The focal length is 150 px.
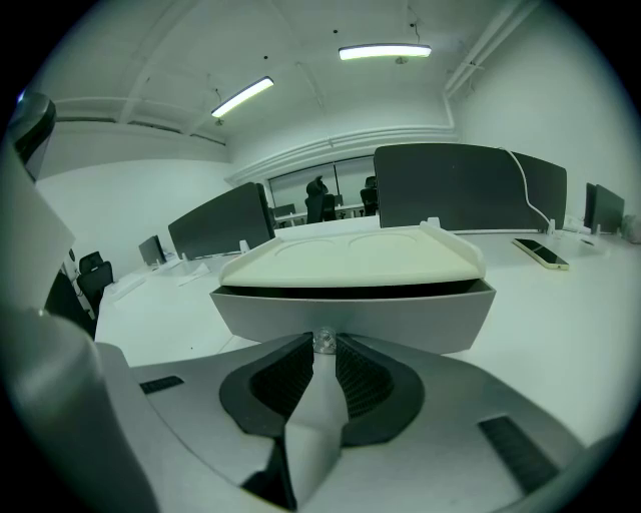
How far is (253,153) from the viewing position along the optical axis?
3.334 m

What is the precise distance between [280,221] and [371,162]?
261.4 centimetres

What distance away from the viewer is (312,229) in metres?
0.929

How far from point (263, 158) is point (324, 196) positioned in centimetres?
263.0

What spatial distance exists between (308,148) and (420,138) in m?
2.351

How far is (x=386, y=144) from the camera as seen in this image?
8.628 ft

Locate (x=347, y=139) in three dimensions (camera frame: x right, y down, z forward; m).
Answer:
(0.475, -2.387, 2.527)

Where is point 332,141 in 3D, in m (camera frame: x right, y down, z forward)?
(0.176, -2.342, 2.553)

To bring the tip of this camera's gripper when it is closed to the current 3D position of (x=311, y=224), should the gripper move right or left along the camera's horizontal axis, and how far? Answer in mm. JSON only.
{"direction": "left", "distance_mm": 78}

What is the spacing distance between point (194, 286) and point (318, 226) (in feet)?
2.579

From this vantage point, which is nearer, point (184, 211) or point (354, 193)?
point (184, 211)

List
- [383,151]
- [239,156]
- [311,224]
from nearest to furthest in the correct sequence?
[383,151]
[311,224]
[239,156]

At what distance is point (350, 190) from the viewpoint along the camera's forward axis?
138.57 inches

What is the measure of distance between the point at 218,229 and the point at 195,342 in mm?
584

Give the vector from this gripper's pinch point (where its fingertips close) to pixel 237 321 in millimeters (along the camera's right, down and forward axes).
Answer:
(-82, 11, 32)

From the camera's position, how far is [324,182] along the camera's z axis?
11.798 ft

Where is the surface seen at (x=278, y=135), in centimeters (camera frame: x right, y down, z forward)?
(-108.8, -305.4, 303.2)

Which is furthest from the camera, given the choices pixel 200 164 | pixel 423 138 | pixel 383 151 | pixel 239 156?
pixel 239 156

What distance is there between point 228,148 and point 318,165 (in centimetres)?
277.0

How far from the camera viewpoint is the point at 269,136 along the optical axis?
3.076m

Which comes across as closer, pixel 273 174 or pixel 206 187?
pixel 206 187

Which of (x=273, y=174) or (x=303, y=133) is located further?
(x=273, y=174)

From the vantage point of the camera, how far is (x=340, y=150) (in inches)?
114.53

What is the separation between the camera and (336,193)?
363.7 cm

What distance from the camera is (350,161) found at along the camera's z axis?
3234mm

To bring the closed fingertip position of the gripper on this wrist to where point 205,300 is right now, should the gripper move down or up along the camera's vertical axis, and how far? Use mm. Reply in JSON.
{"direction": "down", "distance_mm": 34}

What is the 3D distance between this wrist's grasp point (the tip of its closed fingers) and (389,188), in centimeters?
41.5
